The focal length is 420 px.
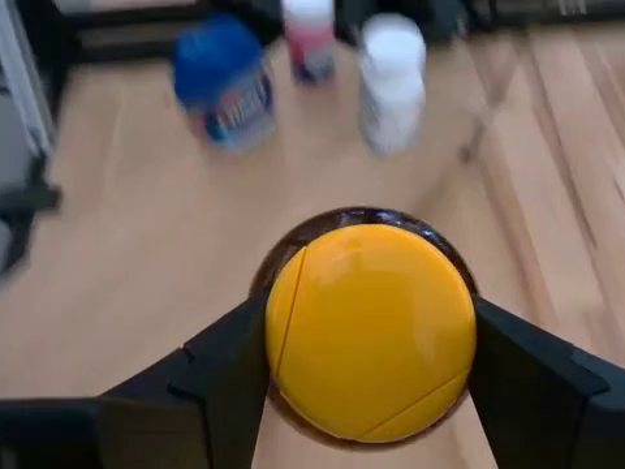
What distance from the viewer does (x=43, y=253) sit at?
12.51 inches

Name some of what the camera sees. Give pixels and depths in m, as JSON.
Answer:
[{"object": "yellow cap", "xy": [371, 334], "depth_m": 0.088}]

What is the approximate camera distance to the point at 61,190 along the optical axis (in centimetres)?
39.4

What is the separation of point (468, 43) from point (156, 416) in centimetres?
49.6

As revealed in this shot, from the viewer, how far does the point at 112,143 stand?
415mm

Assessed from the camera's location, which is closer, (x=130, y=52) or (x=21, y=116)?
(x=21, y=116)

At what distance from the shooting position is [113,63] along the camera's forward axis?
46.2cm

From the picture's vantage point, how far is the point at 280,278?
0.309 feet

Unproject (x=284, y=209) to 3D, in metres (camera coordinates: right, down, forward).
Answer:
(-0.021, -0.019, 0.319)

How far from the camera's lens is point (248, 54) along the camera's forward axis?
11.36 inches

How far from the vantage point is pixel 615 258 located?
0.333 metres

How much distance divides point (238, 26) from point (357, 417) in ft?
0.900

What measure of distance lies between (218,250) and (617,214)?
33.4cm

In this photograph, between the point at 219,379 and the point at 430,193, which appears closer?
the point at 219,379

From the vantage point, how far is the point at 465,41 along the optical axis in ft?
1.476

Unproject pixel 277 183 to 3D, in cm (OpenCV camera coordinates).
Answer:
(-2.6, -4.0, 32.9)

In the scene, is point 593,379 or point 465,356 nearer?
point 593,379

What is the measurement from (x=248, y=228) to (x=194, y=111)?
0.089 meters
